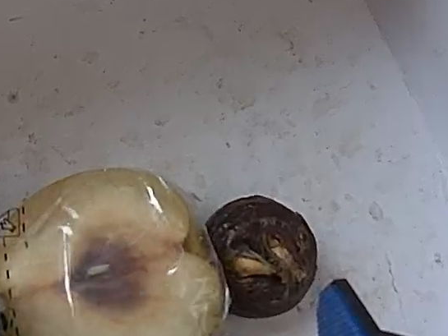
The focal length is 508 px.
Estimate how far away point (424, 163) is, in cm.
19.0
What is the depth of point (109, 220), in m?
0.133
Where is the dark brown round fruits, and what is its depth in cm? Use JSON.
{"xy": [261, 257], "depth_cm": 14.6}
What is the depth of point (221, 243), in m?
0.149
